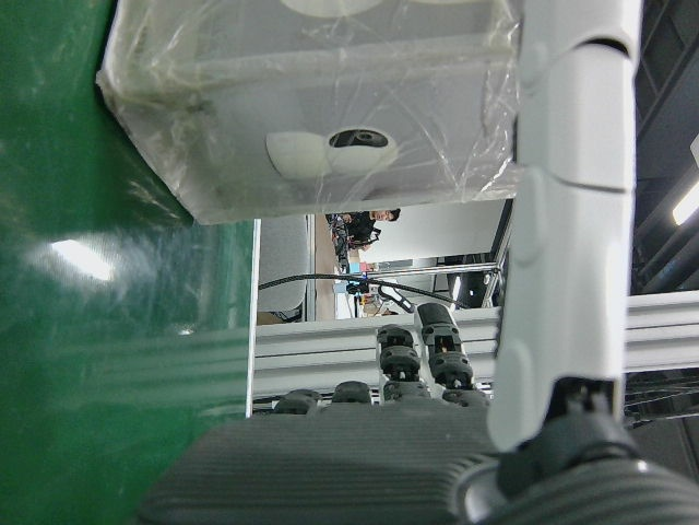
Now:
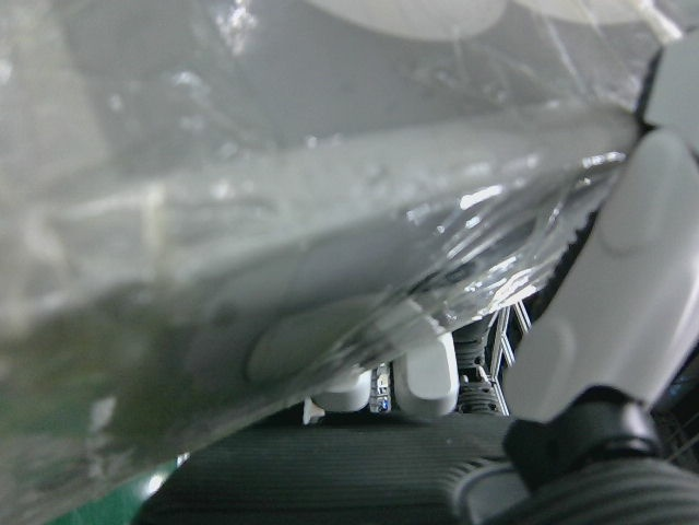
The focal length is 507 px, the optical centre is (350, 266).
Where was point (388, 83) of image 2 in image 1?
out of view
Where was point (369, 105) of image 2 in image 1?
out of view
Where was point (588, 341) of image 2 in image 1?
moved
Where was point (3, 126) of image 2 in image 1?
out of view
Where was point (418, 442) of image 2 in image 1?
on the gripper
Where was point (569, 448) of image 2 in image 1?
on the gripper
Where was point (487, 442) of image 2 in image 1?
on the gripper
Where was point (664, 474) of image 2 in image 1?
on the gripper
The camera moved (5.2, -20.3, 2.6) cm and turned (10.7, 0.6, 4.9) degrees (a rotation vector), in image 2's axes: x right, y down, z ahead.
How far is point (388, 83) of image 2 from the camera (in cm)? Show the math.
In image 1: out of view, so can't triangulate
Depth ≈ 11.6 cm
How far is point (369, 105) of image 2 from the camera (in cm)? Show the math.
In image 1: out of view, so can't triangulate
Depth ≈ 11.0 cm
